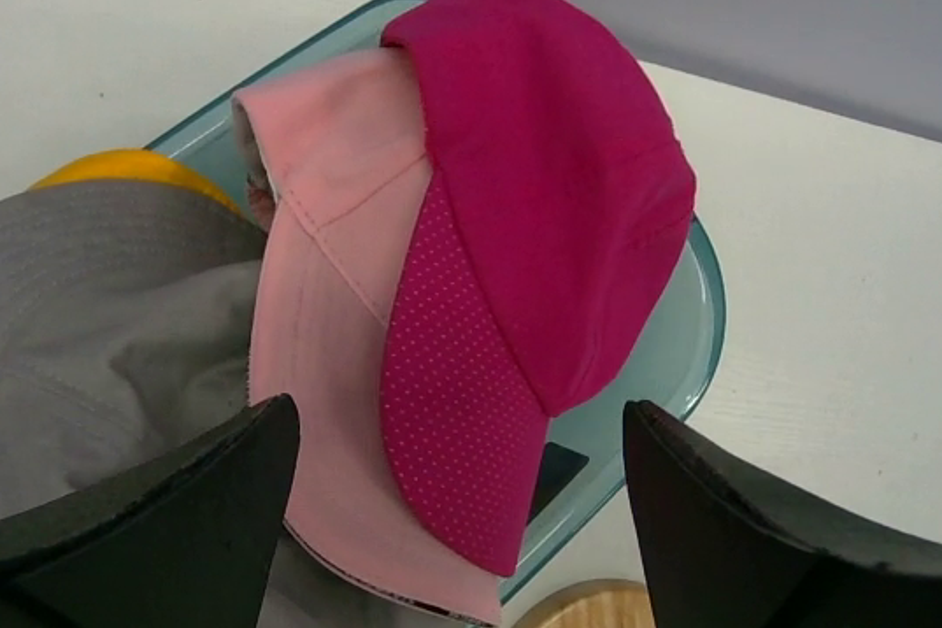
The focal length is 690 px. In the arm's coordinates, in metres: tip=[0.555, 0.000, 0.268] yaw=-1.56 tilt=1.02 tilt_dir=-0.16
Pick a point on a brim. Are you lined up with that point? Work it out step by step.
Brim: at (463, 420)
Where the gripper would land if lowered vertically: (411, 407)
Offset right in the picture ≈ 0.020 m
Offset up in the picture ≈ -0.004 m
Picture right, in the arm's axes = (cos(yaw), sin(yaw)) = (cos(-1.56), sin(-1.56)) = (0.011, -1.000)
Picture up, in the arm's axes = (-sin(yaw), cos(yaw)) = (1.000, 0.011)
Move = offset right · picture right + offset up · picture up = 0.020 · (0.011, -1.000) + (-0.004) · (1.000, 0.011) = (-0.004, -0.020) m
Target = tip + move = (0.555, 0.000) + (-0.004, -0.020) = (0.551, -0.020) m
Length of the move = √((-0.004)² + (-0.020)²) = 0.02040 m
Lined up (within 0.02 m)? 0.02040 ≥ 0.02, so no
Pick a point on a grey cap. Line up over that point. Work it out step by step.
Grey cap: at (90, 304)
Where the gripper would land if lowered vertically: (411, 407)
Offset right in the picture ≈ -0.100 m
Offset up in the picture ≈ 0.031 m
Picture right, in the arm's axes = (cos(yaw), sin(yaw)) = (cos(-1.56), sin(-1.56)) = (0.011, -1.000)
Picture up, in the arm's axes = (-sin(yaw), cos(yaw)) = (1.000, 0.011)
Move = offset right · picture right + offset up · picture up = -0.100 · (0.011, -1.000) + 0.031 · (1.000, 0.011) = (0.030, 0.100) m
Target = tip + move = (0.555, 0.000) + (0.030, 0.100) = (0.585, 0.100) m
Length of the move = √(0.030² + 0.100²) = 0.104 m
Lined up already (within 0.02 m)? 0.104 ≥ 0.02, so no
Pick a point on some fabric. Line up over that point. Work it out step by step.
Fabric: at (335, 128)
Where the gripper would land if lowered vertically: (411, 407)
Offset right in the picture ≈ -0.026 m
Offset up in the picture ≈ 0.103 m
Picture right, in the arm's axes = (cos(yaw), sin(yaw)) = (cos(-1.56), sin(-1.56)) = (0.011, -1.000)
Picture up, in the arm's axes = (-sin(yaw), cos(yaw)) = (1.000, 0.011)
Move = offset right · picture right + offset up · picture up = -0.026 · (0.011, -1.000) + 0.103 · (1.000, 0.011) = (0.103, 0.027) m
Target = tip + move = (0.555, 0.000) + (0.103, 0.027) = (0.658, 0.027) m
Length of the move = √(0.103² + 0.027²) = 0.106 m
Lined up already (within 0.02 m)? 0.106 ≥ 0.02, so no
